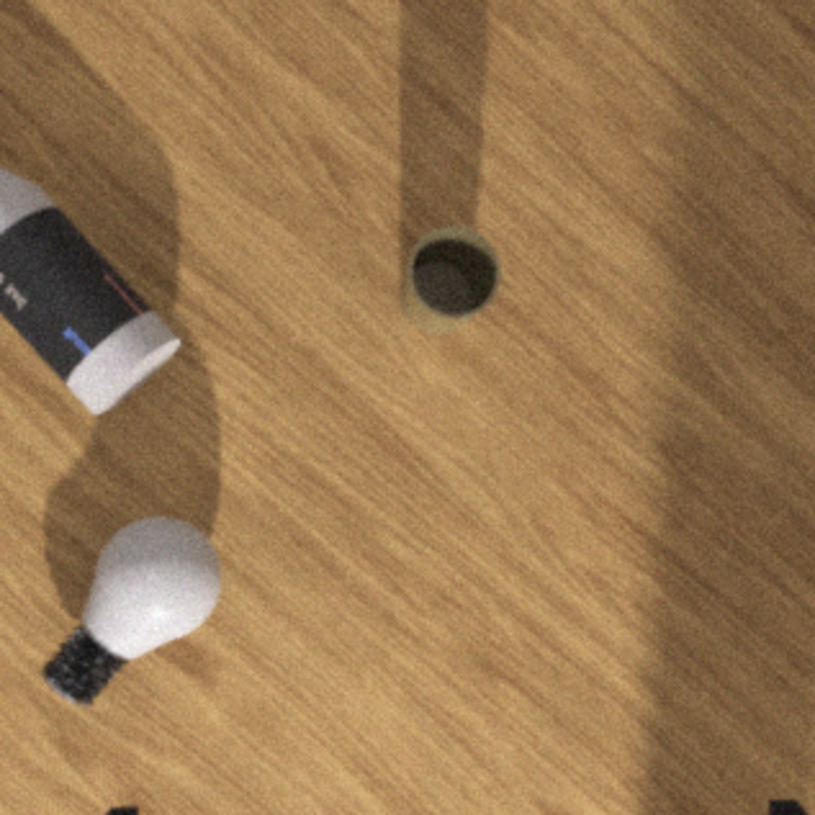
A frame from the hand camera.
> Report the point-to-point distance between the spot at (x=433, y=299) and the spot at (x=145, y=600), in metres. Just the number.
0.174
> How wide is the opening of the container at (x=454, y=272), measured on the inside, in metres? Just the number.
0.033
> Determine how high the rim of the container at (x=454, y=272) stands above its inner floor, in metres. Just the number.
0.056
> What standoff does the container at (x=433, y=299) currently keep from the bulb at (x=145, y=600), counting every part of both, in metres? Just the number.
0.123
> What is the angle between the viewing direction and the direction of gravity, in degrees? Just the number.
6
